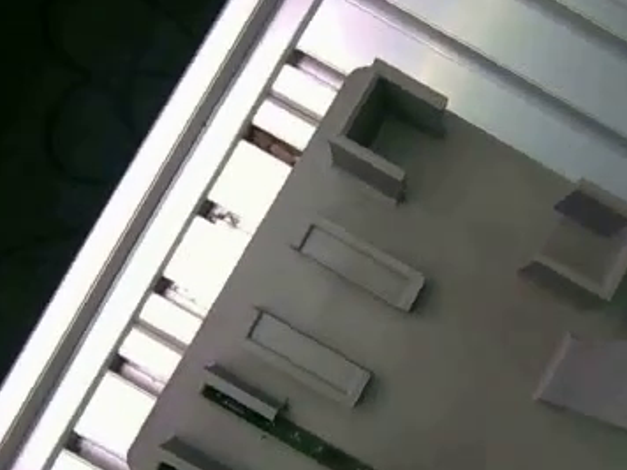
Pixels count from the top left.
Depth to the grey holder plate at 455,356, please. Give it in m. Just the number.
0.297
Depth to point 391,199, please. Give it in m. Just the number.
0.309
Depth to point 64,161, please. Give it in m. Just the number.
1.204
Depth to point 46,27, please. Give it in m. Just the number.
1.238
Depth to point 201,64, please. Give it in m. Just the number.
0.333
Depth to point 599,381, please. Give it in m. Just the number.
0.217
